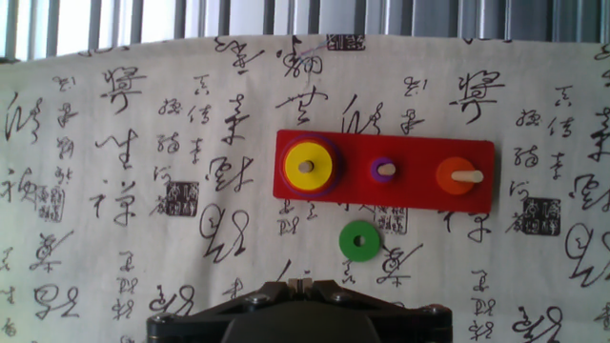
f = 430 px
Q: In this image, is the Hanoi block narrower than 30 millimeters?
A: no
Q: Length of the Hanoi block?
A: 179 millimeters
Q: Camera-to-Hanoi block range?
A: 362 millimeters
